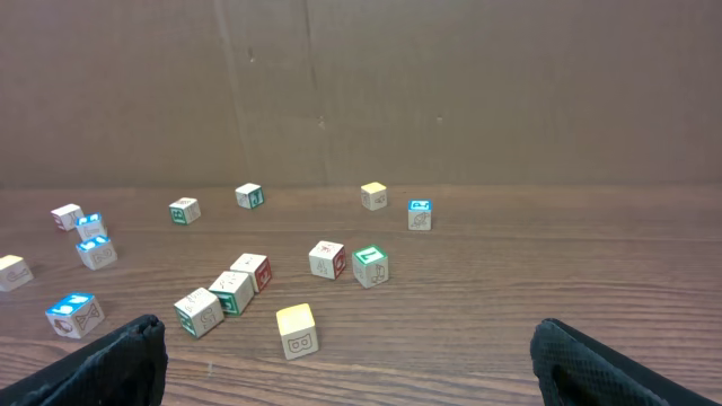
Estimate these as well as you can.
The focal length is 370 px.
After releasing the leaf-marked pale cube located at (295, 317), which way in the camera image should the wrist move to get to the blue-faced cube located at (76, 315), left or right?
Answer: left
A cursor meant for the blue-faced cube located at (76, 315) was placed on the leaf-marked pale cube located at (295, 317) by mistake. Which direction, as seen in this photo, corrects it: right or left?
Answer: left
